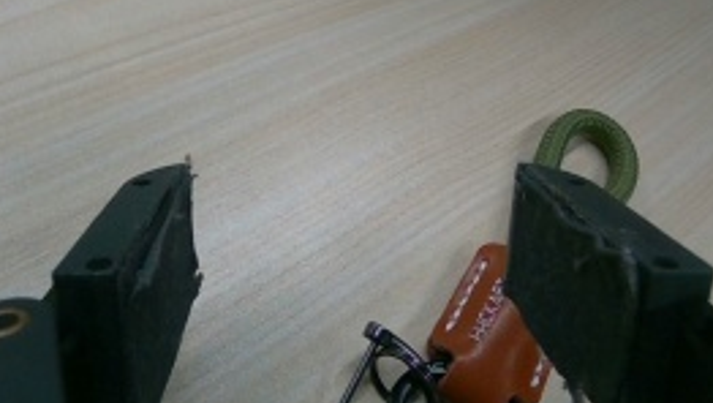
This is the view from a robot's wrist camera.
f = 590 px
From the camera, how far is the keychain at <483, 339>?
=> It's roughly 127 mm from the lens.
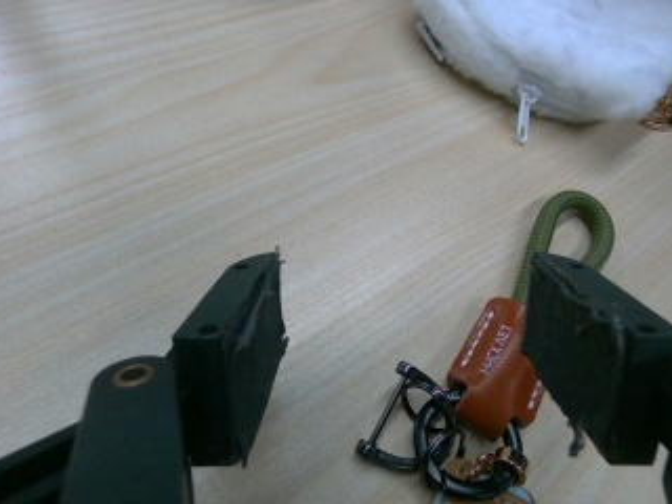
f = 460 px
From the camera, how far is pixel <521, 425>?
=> It's roughly 114 mm from the lens.
